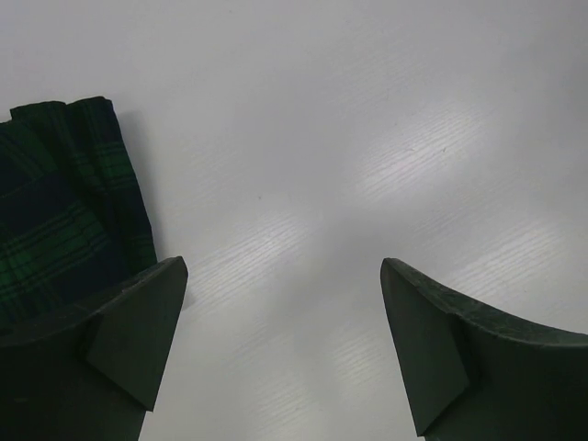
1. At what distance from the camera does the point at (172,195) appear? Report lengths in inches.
About 12.9 inches
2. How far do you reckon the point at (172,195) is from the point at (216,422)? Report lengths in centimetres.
About 20.6 centimetres
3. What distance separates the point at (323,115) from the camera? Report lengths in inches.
About 12.9 inches
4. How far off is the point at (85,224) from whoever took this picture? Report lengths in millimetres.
About 261 millimetres
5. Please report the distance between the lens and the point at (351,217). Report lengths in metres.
About 0.321 metres
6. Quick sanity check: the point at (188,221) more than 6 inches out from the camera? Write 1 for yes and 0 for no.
1
